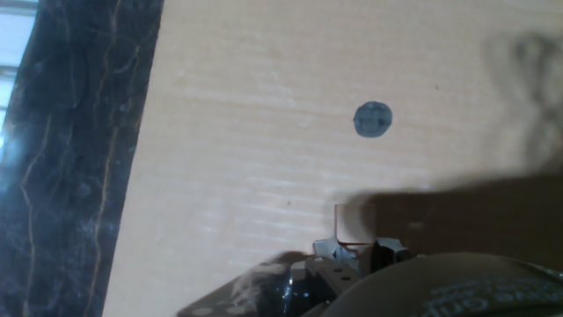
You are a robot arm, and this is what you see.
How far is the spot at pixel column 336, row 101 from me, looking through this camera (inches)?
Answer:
Roughly 9.2 inches from the viewpoint.
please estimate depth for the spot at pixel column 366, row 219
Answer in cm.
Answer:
I'd estimate 22.3 centimetres.
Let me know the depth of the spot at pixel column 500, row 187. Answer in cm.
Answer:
About 22.4 centimetres from the camera.
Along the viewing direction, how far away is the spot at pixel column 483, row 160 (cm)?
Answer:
It's roughly 22.6 centimetres from the lens.
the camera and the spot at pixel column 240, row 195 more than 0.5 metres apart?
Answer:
no
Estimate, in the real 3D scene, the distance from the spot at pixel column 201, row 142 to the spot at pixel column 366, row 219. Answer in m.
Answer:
Looks like 0.104 metres.
